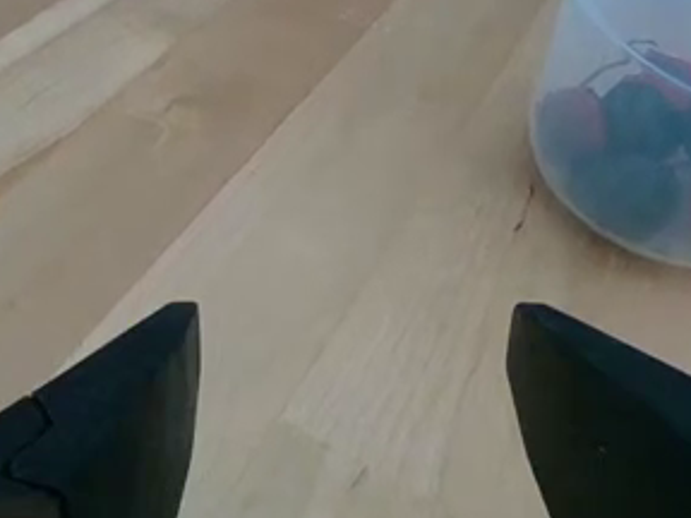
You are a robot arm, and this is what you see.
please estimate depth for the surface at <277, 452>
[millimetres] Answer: It's 172 mm away.
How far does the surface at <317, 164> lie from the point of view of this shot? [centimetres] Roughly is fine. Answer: It's roughly 23 cm from the lens.
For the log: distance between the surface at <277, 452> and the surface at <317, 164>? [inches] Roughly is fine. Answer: Approximately 4 in.
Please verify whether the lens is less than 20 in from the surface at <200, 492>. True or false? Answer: True
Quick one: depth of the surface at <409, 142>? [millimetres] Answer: Estimated at 249 mm.
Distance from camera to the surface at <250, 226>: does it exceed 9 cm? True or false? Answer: True
